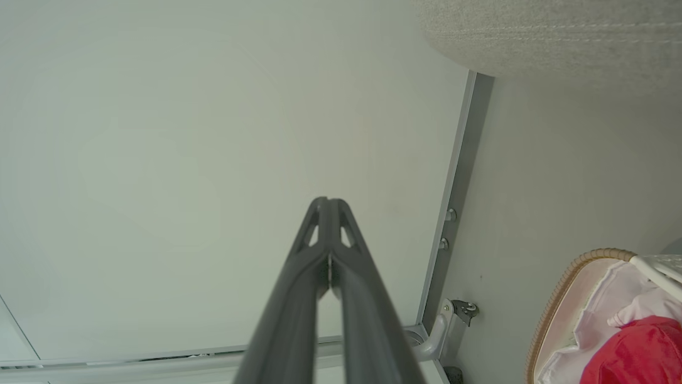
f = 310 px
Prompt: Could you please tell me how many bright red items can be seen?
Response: Just one.

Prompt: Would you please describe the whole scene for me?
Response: A dark grey gripper reaches up from the bottom of the view, in front of a large, plain, pale panel with a grey metal edge. At the lower right is a container with a tan rim and a pale lining, holding red and pale pink fabric. A grey, fabric-covered object with stitching fills the upper right corner.

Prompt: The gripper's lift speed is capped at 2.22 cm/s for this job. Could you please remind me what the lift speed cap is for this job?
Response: The lift speed is capped at 2.22 cm/s.

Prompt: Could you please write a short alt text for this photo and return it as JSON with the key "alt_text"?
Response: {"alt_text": "A grey gripper in front of a large pale panel with a metal edge, with a lined container holding red fabric at the lower right"}

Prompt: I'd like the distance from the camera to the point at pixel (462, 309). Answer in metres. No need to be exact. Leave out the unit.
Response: 0.88

